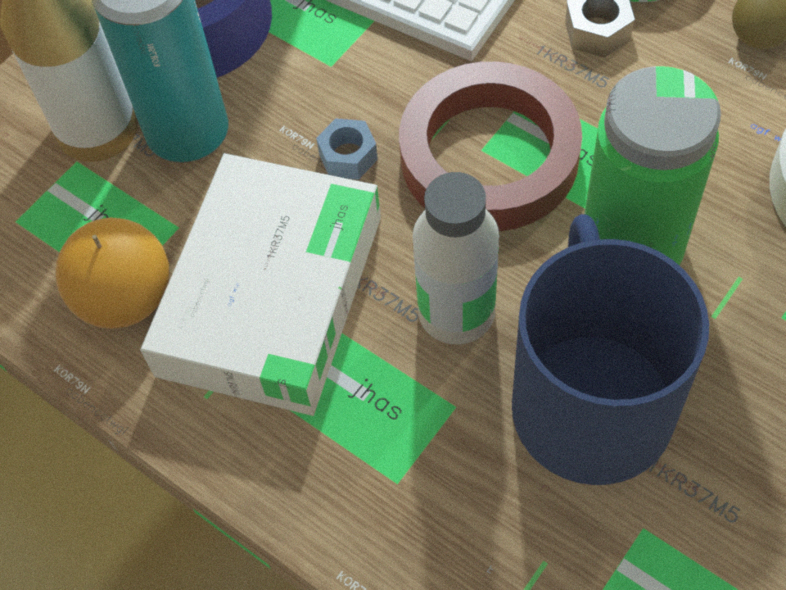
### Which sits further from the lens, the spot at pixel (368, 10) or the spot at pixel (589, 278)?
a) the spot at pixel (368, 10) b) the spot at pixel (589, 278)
a

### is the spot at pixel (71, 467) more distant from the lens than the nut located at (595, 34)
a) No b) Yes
b

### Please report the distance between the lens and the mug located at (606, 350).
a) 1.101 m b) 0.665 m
b

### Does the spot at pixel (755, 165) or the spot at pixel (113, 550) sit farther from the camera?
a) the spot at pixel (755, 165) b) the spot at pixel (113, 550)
b

